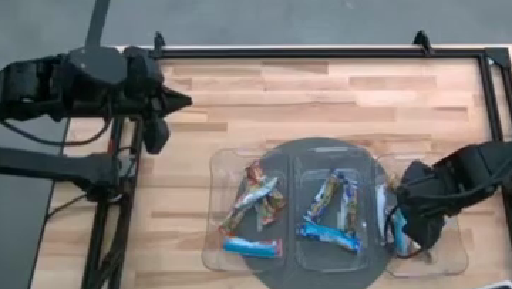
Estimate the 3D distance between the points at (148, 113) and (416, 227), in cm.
49.3
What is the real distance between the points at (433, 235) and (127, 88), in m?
0.56
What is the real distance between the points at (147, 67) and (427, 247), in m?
0.55
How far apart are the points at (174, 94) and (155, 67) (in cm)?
9.1
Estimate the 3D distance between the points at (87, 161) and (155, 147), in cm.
29.4
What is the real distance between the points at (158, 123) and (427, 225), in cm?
48.8
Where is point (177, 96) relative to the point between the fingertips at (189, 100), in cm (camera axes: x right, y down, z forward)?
-1.6, -0.6, -2.3
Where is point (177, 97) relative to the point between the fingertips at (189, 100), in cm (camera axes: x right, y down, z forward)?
-1.4, -0.4, -2.9
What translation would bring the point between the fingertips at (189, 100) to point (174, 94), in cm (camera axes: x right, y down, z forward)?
-1.9, -0.9, -2.8
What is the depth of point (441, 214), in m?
0.82
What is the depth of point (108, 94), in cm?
67.0
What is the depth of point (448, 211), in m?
0.79
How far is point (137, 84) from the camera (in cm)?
66.9
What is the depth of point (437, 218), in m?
0.82
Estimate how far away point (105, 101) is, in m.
0.67
